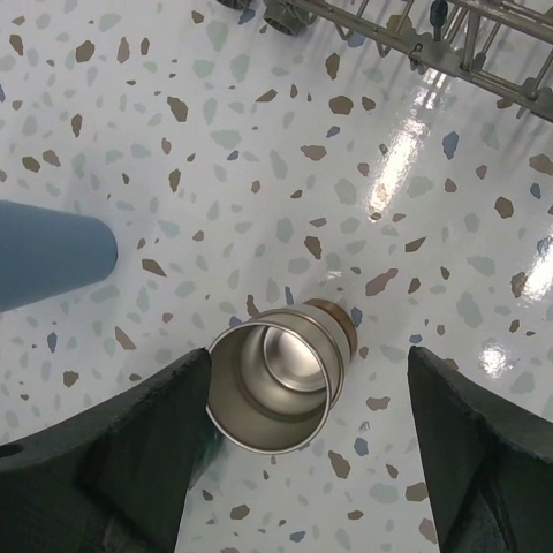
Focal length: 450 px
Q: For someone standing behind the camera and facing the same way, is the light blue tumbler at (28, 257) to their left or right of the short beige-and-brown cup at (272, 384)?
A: Left.
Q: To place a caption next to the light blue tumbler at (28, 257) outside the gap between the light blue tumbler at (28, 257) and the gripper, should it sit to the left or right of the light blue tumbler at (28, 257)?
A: Left.
